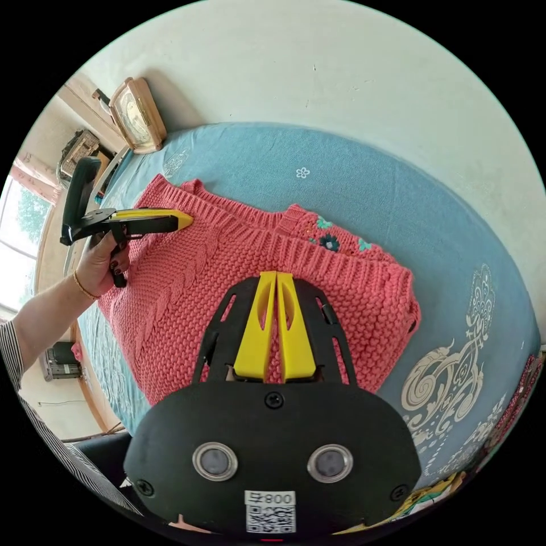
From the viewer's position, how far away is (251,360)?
6.2 centimetres

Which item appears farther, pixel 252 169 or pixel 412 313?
pixel 252 169

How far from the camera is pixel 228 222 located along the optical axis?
0.219 meters

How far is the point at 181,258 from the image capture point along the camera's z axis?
0.218 metres

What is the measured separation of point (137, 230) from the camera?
181 mm

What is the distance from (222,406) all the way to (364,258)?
18.3 cm

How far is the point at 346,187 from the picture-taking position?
0.699 feet

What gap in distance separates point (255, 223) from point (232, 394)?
22.6 cm

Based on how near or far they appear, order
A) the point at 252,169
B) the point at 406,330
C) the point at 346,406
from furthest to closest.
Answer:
the point at 252,169
the point at 406,330
the point at 346,406

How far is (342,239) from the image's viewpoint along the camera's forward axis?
179 millimetres

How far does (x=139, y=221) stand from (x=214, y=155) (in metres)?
0.250

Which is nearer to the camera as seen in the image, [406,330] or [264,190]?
[406,330]

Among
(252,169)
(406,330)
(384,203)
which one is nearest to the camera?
(406,330)

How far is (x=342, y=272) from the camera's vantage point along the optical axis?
0.534 feet

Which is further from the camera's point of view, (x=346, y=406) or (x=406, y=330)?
(x=406, y=330)

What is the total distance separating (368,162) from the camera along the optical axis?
210 mm

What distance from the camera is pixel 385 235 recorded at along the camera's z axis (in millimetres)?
190

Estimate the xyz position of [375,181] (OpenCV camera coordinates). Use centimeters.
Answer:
(16.2, -15.5, 20.3)

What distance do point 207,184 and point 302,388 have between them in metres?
0.365

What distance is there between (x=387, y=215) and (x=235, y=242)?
0.225 meters

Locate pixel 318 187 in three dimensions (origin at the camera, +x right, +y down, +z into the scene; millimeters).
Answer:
(68, -140, 224)

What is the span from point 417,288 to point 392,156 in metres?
0.251

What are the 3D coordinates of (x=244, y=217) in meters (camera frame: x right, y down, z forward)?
(-0.049, -0.094, 0.241)
